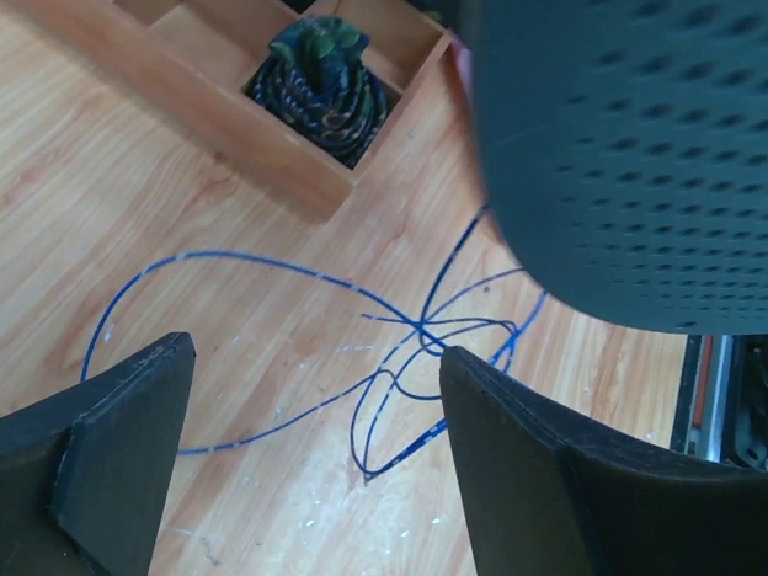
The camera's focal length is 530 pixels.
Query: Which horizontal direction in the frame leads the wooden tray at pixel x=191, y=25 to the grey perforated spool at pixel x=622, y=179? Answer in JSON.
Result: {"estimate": "right"}
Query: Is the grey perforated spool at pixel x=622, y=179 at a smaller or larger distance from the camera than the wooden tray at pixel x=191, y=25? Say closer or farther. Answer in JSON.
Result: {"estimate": "closer"}
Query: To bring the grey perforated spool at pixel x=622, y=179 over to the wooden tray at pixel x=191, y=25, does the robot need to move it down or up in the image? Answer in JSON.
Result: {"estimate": "up"}
